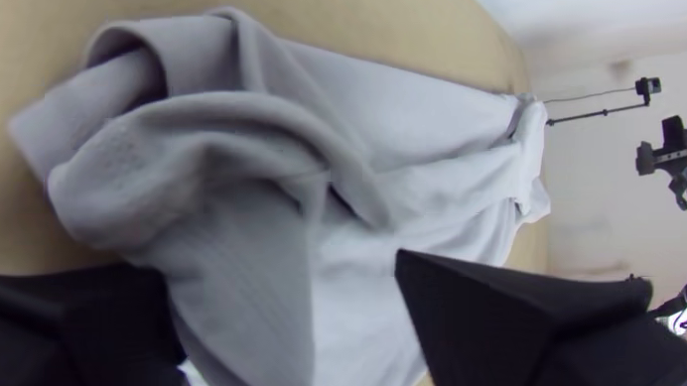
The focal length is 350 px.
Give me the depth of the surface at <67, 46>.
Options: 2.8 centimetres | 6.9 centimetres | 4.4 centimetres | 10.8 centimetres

6.9 centimetres

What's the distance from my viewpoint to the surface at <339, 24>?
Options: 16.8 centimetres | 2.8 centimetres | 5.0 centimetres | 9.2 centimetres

16.8 centimetres

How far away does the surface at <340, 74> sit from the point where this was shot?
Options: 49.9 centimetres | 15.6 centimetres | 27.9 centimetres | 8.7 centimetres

15.6 centimetres

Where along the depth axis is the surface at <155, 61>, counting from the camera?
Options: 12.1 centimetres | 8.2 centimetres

8.2 centimetres

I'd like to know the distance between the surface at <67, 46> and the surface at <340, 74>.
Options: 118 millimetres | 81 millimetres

118 millimetres

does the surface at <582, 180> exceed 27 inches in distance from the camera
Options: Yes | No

Yes

